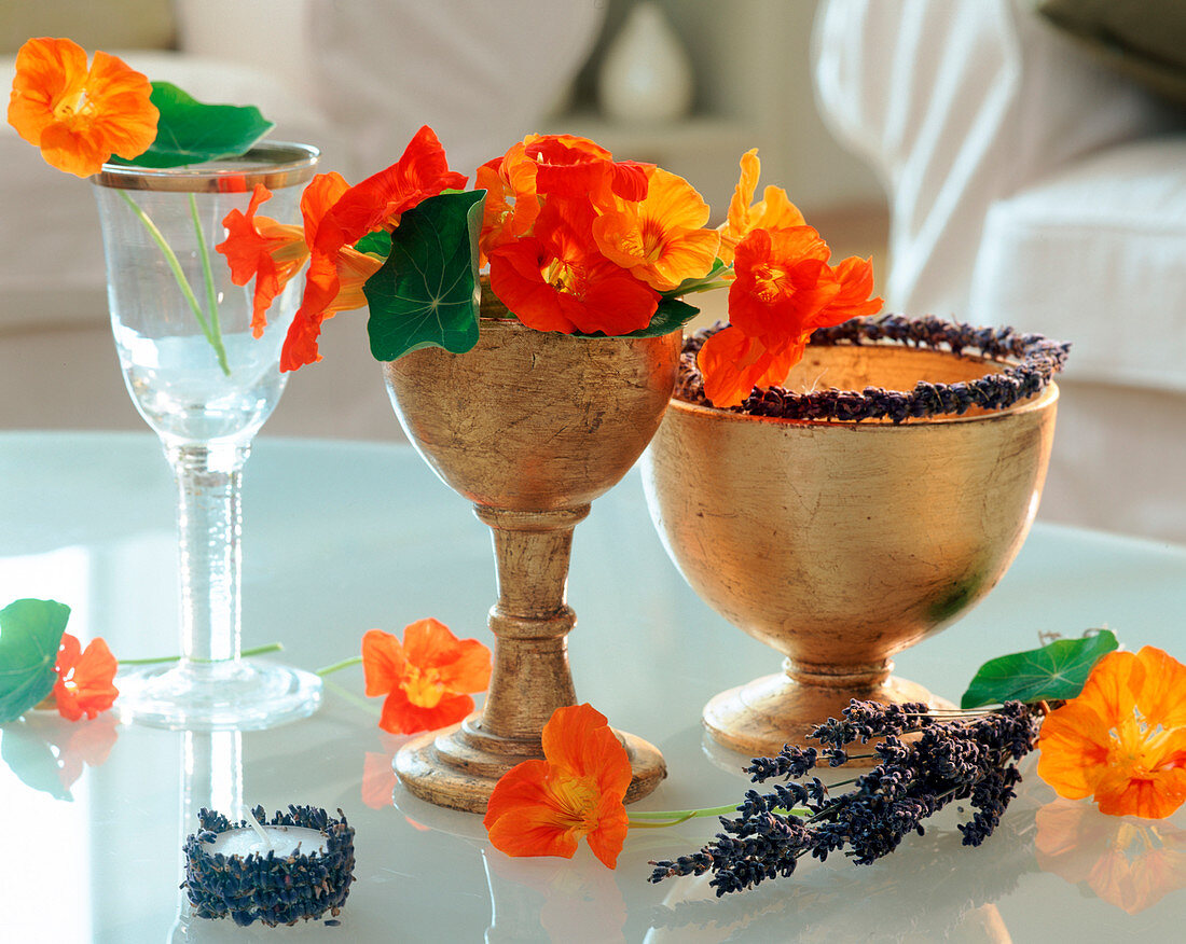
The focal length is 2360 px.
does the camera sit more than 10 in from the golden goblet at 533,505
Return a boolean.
True
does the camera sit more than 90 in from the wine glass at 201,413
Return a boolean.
False
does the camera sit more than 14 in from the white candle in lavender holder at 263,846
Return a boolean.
True
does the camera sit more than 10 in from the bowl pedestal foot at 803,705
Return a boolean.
True
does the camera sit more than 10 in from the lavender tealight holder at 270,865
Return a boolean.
True
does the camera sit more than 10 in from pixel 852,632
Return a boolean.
True
